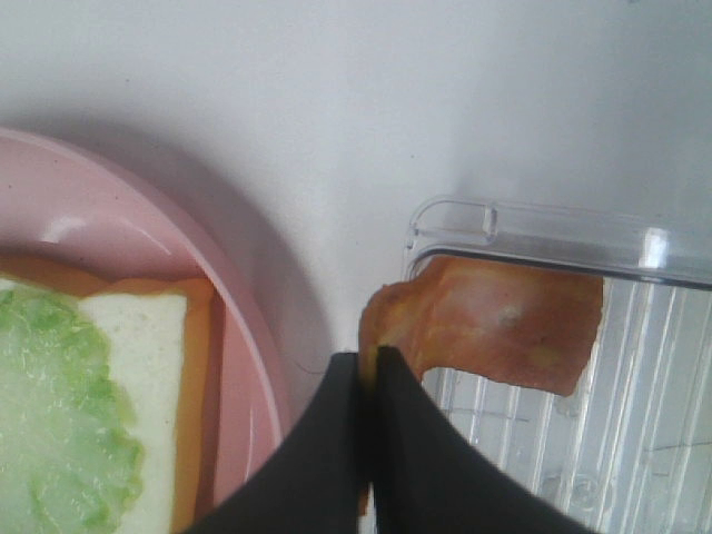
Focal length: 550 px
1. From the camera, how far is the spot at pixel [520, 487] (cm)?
7.0 centimetres
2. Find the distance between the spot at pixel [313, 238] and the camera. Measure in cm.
19.8 centimetres
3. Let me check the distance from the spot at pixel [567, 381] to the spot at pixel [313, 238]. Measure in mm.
97 millimetres
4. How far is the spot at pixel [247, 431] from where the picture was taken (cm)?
20.7 centimetres
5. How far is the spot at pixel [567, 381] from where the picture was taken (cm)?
18.0 centimetres
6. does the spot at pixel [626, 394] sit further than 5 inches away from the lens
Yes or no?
yes
